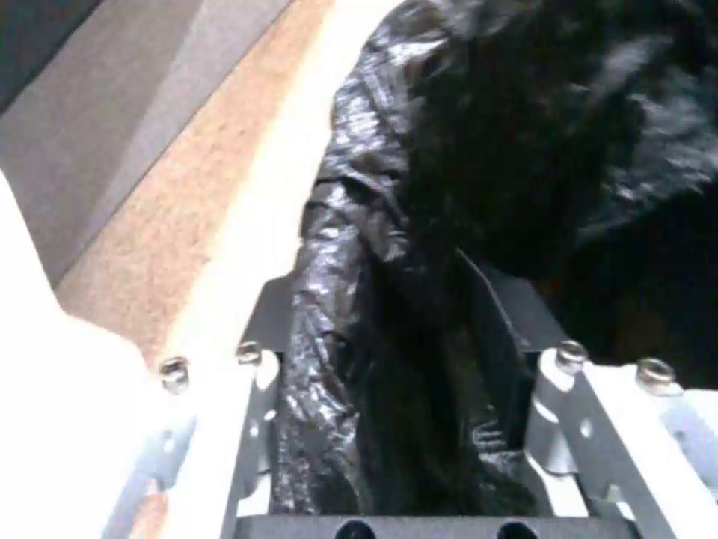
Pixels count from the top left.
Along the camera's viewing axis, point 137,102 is 44.4cm out.
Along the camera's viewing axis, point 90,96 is 40.4cm out.
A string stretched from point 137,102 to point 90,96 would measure 4.9cm.
